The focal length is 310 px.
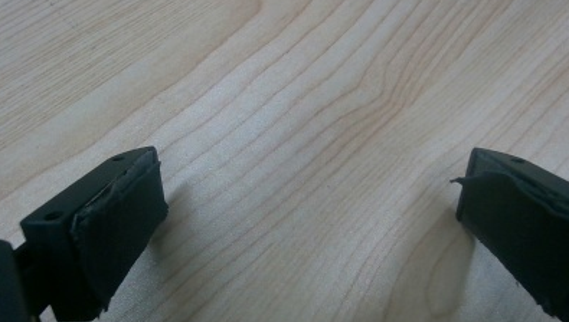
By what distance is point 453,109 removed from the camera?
0.111 m

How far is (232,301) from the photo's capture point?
86mm

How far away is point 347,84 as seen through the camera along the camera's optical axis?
0.116 metres

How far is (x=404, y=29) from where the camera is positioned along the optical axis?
127 millimetres

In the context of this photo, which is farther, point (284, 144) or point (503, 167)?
point (284, 144)

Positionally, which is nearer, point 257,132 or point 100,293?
point 100,293

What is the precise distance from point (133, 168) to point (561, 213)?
0.091m

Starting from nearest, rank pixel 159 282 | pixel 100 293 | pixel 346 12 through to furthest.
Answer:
pixel 100 293
pixel 159 282
pixel 346 12

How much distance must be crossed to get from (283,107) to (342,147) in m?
0.025

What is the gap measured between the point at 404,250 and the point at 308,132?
1.88 inches

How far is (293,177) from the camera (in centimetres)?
10.1

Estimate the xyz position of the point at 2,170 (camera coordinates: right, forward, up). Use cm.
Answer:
(-9.2, 10.2, -0.3)

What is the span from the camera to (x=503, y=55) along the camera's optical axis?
0.397ft

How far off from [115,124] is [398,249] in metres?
0.102

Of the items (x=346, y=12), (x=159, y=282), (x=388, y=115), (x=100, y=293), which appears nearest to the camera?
(x=100, y=293)

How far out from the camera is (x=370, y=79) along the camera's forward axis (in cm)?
11.6

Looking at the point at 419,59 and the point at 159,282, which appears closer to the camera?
the point at 159,282

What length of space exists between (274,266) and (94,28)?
4.68 inches

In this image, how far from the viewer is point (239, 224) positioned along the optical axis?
3.73 inches

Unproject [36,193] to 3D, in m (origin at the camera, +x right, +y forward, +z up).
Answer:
(-0.079, 0.099, -0.010)

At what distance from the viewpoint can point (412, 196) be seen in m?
0.098

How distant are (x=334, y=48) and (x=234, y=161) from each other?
61mm

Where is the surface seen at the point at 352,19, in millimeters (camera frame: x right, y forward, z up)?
(28, 129, 58)
